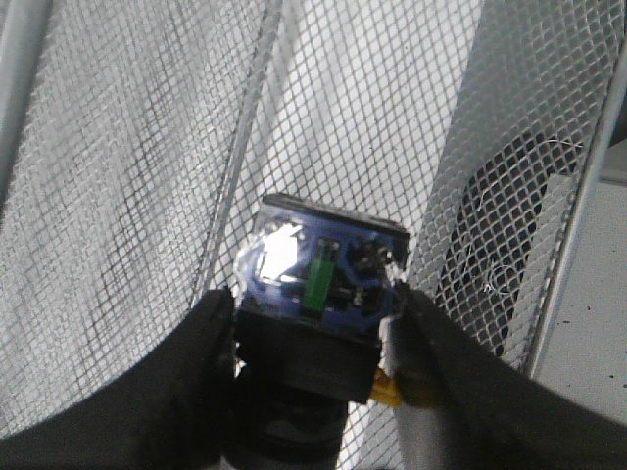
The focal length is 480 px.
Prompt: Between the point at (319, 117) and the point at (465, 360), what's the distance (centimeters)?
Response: 17.9 cm

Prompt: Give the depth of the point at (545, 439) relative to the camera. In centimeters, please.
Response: 6.1 cm

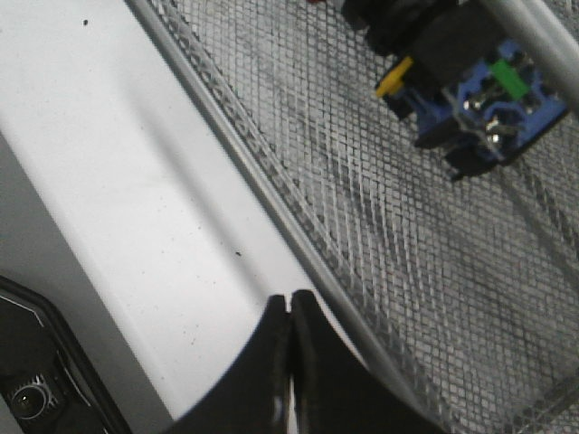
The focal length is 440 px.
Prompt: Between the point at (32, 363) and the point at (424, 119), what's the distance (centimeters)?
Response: 79.8 cm

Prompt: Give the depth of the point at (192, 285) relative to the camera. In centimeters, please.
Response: 21.3 cm

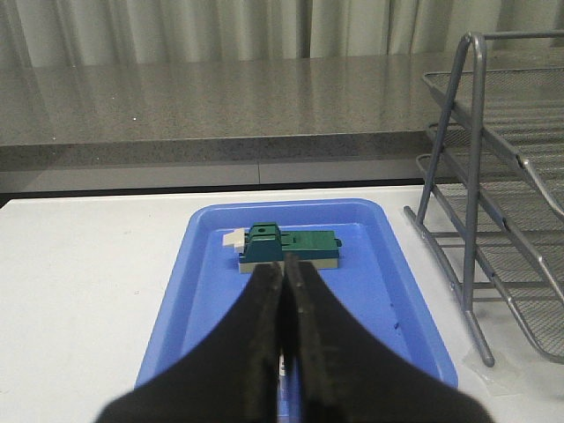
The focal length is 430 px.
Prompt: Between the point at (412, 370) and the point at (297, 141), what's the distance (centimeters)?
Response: 60.6 cm

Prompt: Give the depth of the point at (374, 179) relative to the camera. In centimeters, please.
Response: 70.2 cm

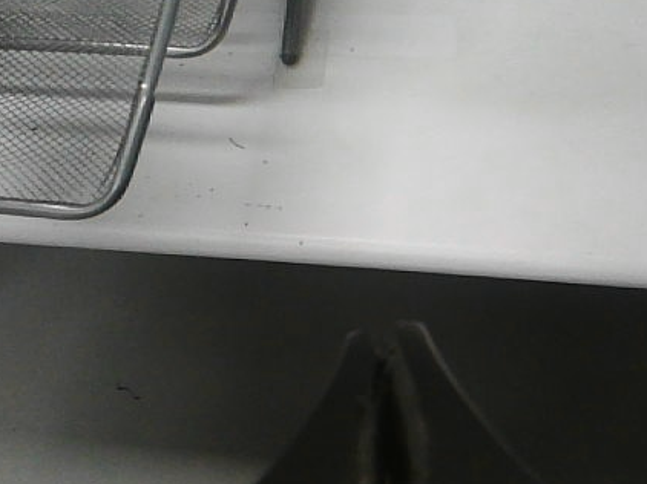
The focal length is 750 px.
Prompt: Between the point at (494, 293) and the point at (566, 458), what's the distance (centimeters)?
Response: 23.5 cm

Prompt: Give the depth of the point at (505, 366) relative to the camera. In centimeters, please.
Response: 106.7 cm

